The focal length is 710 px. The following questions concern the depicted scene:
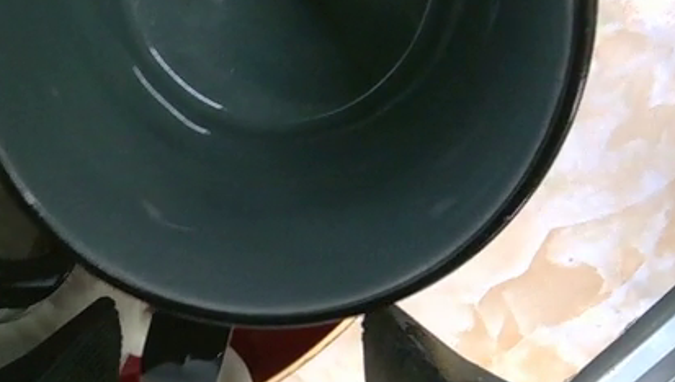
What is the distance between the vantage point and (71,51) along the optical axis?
5.19 inches

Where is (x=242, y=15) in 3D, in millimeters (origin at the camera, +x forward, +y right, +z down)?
(167, -23, -41)

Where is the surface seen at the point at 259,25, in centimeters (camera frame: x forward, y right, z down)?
(16.8, -1.9, -3.9)

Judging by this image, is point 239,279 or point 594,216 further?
point 594,216

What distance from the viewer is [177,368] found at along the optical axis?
0.436ft

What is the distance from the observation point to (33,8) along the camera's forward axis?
0.381 ft

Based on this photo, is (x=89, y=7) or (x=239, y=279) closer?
(x=239, y=279)

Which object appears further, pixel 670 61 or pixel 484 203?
pixel 670 61

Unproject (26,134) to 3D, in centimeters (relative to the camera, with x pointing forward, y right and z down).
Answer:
(11.0, -5.0, -0.9)

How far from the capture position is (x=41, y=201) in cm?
10.8

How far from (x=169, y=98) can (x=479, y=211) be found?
0.088 m

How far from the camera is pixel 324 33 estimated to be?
6.67 inches

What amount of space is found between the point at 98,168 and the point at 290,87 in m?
0.062

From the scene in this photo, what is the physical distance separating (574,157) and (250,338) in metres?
0.105

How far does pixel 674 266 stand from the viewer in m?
0.222

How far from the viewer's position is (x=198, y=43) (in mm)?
168

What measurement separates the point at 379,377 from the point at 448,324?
0.331 feet

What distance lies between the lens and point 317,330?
0.652 feet

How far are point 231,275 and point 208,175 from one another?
1.38 inches

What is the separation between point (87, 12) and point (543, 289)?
15.5 cm

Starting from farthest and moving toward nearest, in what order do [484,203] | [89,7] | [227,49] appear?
1. [227,49]
2. [89,7]
3. [484,203]

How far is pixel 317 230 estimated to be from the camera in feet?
0.405

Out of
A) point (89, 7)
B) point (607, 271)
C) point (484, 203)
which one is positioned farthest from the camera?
point (607, 271)
